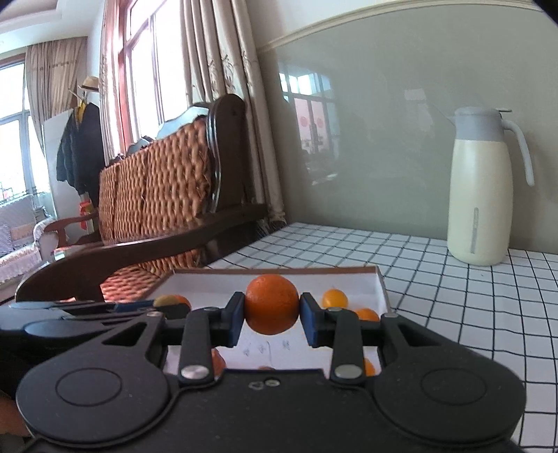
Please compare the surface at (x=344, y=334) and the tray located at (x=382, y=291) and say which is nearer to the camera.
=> The surface at (x=344, y=334) is closer to the camera.
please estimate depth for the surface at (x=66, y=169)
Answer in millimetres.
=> The camera is 1663 millimetres from the surface at (x=66, y=169).
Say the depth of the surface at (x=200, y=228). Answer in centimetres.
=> I'd estimate 57.8 centimetres.
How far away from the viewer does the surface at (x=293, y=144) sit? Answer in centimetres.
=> I'd say 70.1 centimetres.
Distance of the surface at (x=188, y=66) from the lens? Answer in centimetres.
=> Roughly 74.9 centimetres.
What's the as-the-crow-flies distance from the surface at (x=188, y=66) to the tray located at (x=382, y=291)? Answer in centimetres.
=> About 92.8 centimetres, straight-line.
